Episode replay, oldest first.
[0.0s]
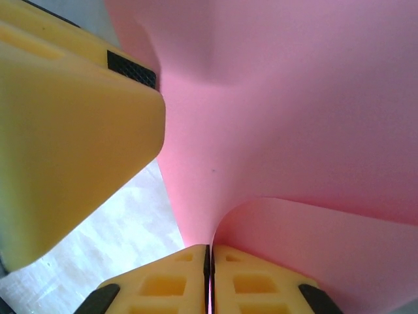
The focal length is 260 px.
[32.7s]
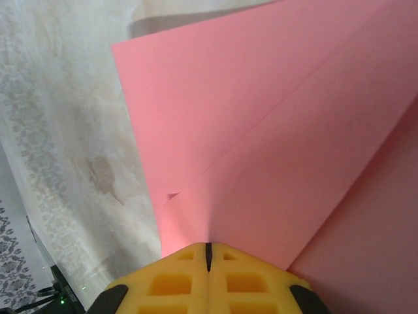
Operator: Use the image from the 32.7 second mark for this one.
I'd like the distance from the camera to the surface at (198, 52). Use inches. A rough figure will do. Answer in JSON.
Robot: {"value_in": 3}
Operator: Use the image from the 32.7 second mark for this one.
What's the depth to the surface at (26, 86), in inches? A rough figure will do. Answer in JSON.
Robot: {"value_in": 9}
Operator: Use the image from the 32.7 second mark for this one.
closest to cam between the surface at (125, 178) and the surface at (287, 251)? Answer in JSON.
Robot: {"value": "surface at (287, 251)"}
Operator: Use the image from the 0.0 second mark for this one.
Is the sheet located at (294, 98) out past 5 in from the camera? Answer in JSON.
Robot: {"value": false}
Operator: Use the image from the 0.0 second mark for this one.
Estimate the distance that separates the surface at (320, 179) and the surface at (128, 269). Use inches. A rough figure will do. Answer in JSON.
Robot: {"value_in": 5}
